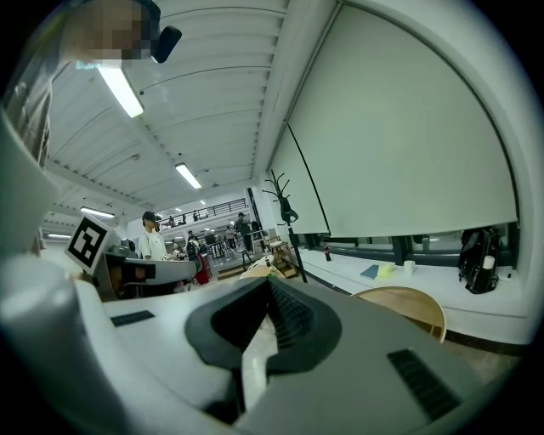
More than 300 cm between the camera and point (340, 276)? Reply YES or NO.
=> NO
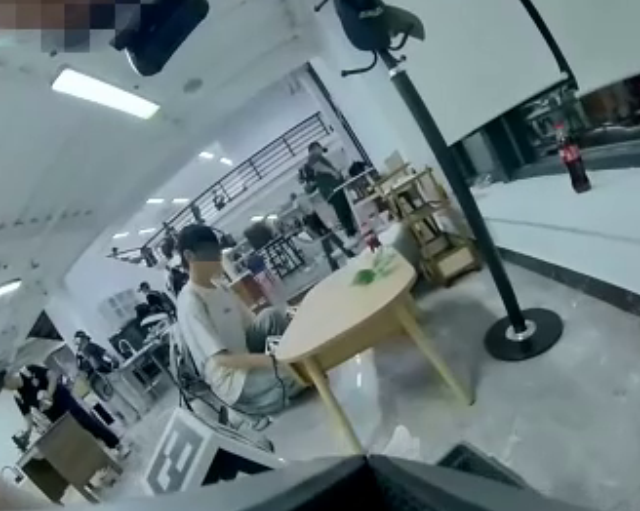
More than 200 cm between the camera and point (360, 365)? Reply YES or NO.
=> NO
